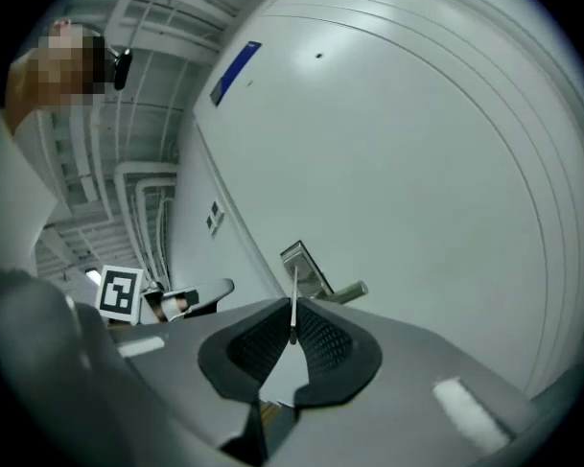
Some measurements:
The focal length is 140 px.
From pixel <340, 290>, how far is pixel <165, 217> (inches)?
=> Approximately 77.1 in
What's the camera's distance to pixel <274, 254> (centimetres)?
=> Approximately 35.1 cm
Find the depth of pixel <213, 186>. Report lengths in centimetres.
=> Approximately 59.3 cm
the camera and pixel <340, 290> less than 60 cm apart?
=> Yes
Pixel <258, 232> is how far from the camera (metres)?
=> Approximately 0.369 m
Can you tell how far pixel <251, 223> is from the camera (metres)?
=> Approximately 0.378 m
